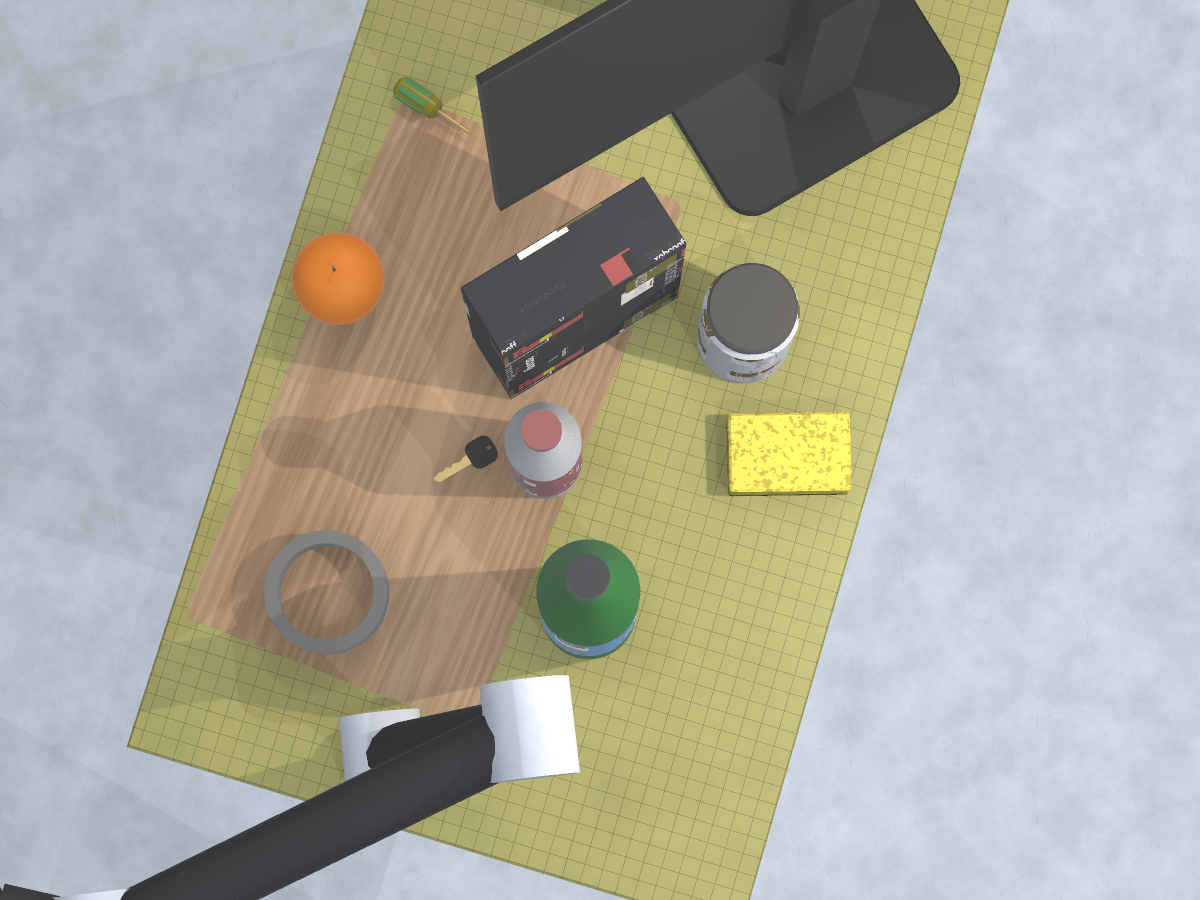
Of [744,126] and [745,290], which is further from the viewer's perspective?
[744,126]

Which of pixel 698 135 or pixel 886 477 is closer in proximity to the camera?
pixel 698 135

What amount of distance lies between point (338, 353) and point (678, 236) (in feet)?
1.121

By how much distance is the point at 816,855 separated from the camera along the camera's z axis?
299.7 cm

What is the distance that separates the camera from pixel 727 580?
2.153 m

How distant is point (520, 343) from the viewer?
77.57 inches

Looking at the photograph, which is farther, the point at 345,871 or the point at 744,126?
the point at 345,871

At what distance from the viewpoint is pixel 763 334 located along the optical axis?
204.4cm

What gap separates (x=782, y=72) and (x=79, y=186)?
116.9 centimetres

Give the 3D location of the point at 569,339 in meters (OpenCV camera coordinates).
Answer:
(-0.023, -0.085, 2.071)

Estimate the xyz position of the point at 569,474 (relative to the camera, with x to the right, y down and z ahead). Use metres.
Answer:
(-0.023, 0.019, 2.074)

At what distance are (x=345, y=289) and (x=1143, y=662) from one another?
127.1 centimetres

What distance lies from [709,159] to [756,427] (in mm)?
226

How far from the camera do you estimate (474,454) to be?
2.162 m

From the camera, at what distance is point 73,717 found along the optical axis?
3016 mm

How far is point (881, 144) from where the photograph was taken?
2.195 metres

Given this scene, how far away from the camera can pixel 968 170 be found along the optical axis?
10.191ft
